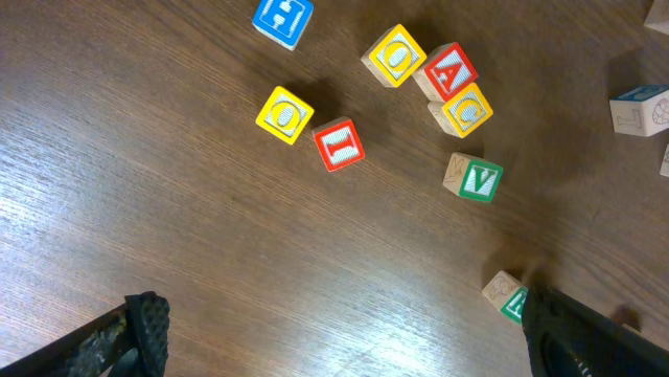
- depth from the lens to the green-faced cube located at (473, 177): 10.4 inches
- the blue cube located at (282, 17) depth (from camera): 8.6 inches
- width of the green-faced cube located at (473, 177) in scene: 1.6 inches
